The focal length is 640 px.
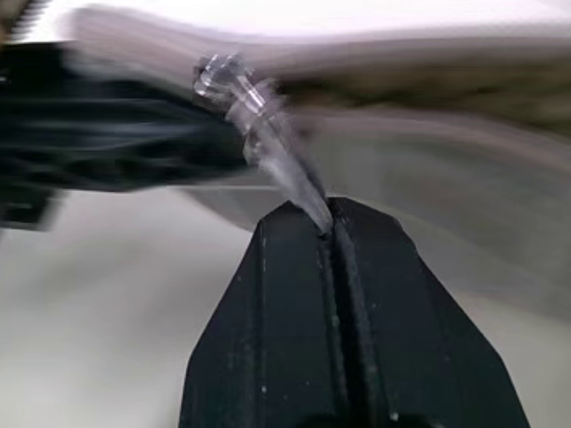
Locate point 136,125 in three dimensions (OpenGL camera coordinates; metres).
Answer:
(-0.028, 0.017, -0.120)

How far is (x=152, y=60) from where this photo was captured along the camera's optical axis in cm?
10.7

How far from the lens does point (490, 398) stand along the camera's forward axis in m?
0.062

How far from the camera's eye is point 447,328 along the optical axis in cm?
6.7

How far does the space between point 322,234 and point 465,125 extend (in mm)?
28

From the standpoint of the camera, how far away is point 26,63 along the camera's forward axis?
13.0 centimetres

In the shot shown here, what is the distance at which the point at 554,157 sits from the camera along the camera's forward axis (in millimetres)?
90

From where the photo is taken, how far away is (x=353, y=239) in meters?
0.077

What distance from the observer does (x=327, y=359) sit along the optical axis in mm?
62

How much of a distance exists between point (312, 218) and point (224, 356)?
0.080 feet

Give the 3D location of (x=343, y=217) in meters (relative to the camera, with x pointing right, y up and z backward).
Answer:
(0.007, 0.000, -0.082)

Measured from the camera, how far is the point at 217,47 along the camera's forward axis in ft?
0.335

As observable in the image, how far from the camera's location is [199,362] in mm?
65

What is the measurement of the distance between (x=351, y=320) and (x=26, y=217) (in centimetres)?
11.2

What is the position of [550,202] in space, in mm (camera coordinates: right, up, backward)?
(41, 2, -99)
